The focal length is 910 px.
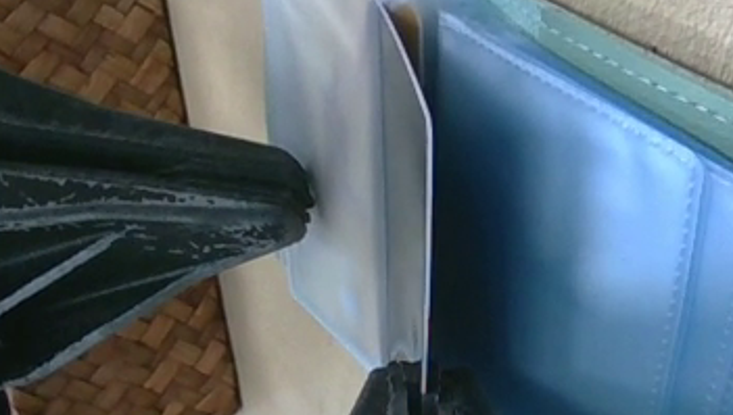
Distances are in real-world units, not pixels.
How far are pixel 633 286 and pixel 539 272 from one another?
0.02m

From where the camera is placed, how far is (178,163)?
0.618 ft

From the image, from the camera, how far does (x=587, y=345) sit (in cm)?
13.3

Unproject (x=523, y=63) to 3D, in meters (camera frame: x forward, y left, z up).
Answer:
(0.132, -0.023, 0.021)

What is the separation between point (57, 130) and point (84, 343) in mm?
54

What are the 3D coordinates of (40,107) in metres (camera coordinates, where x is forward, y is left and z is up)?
(0.183, 0.064, 0.020)

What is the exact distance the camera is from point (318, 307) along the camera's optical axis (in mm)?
214

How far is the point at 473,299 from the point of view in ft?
0.52

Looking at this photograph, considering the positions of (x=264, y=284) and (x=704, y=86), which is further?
(x=264, y=284)

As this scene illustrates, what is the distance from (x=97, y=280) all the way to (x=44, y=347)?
0.82 inches

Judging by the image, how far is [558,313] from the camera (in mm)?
137

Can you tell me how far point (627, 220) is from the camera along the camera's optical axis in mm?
119

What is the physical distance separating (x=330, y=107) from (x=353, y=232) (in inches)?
1.03

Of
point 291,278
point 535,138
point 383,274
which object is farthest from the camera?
point 291,278

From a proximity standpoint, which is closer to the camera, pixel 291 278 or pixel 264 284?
pixel 291 278

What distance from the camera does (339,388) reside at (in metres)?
0.26

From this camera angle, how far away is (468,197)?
153 mm
